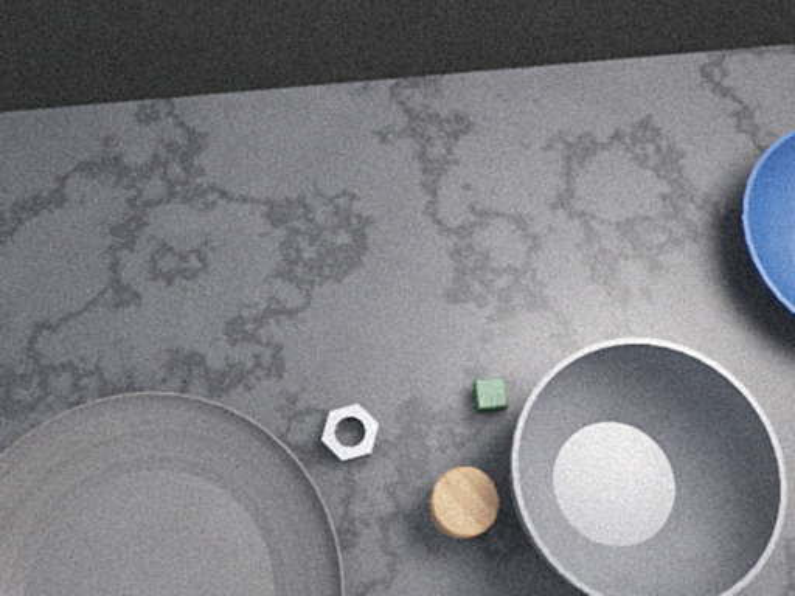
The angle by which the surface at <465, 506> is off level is 0 degrees.
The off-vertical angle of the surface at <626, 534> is 90 degrees.
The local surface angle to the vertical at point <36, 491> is 61 degrees.
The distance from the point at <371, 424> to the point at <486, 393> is 7.7 cm.
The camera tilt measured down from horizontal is 71 degrees.
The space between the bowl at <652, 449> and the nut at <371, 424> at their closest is 8.9 cm.
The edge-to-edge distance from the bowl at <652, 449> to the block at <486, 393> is 2.0 cm.
